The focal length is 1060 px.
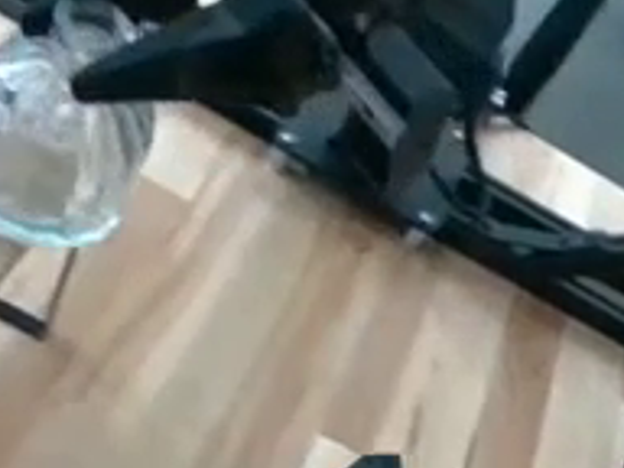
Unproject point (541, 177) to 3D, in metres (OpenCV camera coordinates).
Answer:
(0.186, -0.046, 0.843)

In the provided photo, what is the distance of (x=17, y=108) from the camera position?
37.8cm

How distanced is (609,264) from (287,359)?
24.7 centimetres

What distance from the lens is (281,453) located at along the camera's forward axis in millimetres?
573

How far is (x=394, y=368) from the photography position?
647 mm

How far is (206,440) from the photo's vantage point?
1.838 ft

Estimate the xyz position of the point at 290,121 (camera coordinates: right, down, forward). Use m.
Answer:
(-0.012, -0.074, 0.722)

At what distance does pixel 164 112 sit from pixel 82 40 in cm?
35.4

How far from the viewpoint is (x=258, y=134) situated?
0.744 metres

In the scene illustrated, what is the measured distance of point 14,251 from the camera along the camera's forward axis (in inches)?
16.14

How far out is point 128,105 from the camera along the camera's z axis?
39.9 cm

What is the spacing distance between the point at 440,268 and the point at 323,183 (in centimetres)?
10.0

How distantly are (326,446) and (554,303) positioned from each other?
242 millimetres

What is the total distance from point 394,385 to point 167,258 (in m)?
0.155

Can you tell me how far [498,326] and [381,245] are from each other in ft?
0.319

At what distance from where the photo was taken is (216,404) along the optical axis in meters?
0.577

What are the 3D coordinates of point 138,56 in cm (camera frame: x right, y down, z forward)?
(-5.5, -5.7, 35.8)

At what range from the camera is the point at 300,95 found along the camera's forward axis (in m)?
0.383
